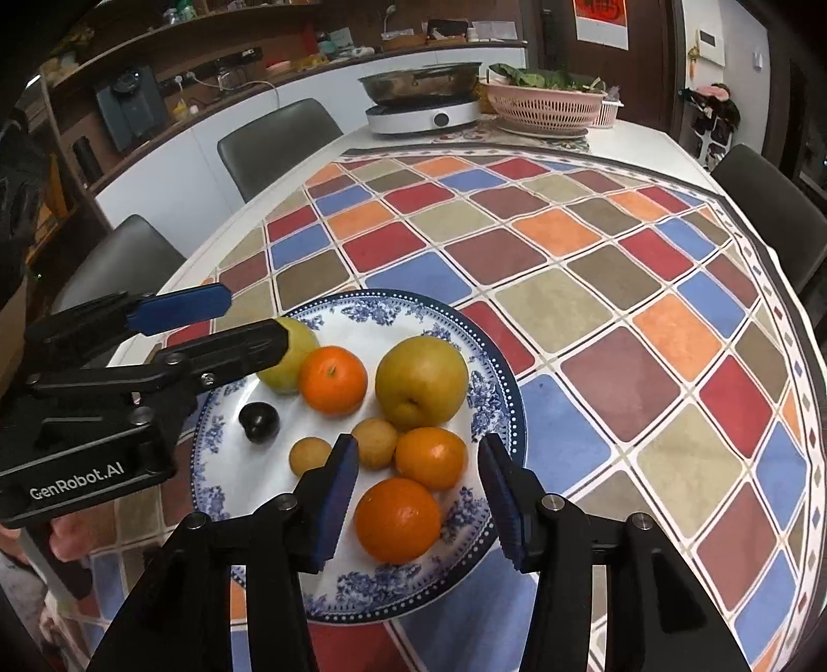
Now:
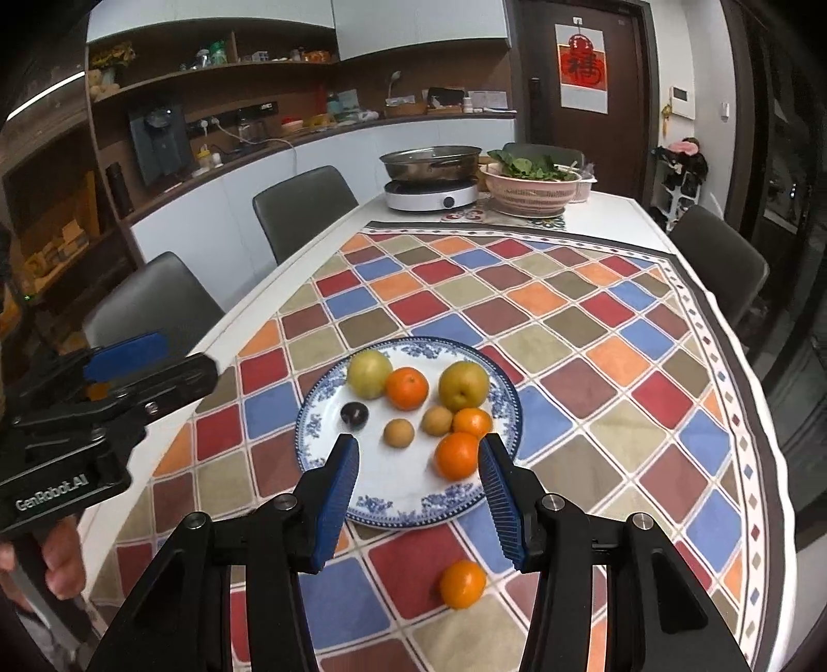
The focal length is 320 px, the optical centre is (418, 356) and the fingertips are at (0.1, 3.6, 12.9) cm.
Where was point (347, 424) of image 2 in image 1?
[247, 436]
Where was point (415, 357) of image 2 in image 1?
[360, 323]
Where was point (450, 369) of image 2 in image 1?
[394, 355]
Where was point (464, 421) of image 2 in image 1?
[416, 451]
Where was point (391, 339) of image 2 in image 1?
[332, 295]
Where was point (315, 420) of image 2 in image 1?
[217, 425]
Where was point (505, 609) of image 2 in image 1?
out of view
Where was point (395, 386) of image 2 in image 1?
[309, 380]
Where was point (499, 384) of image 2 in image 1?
[488, 375]
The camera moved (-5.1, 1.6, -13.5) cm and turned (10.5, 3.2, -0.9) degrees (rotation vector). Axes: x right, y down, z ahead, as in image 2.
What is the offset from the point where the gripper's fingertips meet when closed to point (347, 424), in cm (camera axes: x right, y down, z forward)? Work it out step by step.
In image 1: (247, 436)
Lens distortion: too large to triangulate
Depth by eye: about 29.6 cm
Right of the camera: about -6.8 cm
Down from the camera: about 6.5 cm
From the fingertips = (right, down, depth) - fingertips = (-6.8, 6.5, 29.6) - (0.1, 3.6, 12.9) = (-6.9, 2.9, 16.7) cm
If I closed now, would that point be between the fingertips? no
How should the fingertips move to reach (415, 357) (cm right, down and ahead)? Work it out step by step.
In image 1: (360, 323)
Lens distortion: small
Corrected for the turn = (360, 323) rotated by (-10.5, -3.2, 0.9) degrees = (342, 381)
Disparity in x = 342 - 415 = -73 px
Pixels from centre = 342 - 418 = -76 px
Depth = (focal length * move right - pixels from centre * move ahead) / disparity = (320 * (-5.1) - (-76) * (-13.5)) / (-73) = (-1632 - 1026) / (-73) = -2658 / (-73) = 36.4 cm
Right of the camera = (x - centre x) * depth / focal length = (415 - 418) * 36.4 / 320 = -0.3 cm
Down from the camera = (y - centre y) * depth / focal length = (357 - 356) * 36.4 / 320 = 0.1 cm
From the fingertips = (right, down, depth) - fingertips = (-0.3, 0.1, 36.4) - (0.1, 3.6, 12.9) = (-0.4, -3.5, 23.5) cm
If I closed now, would that point be between the fingertips? no
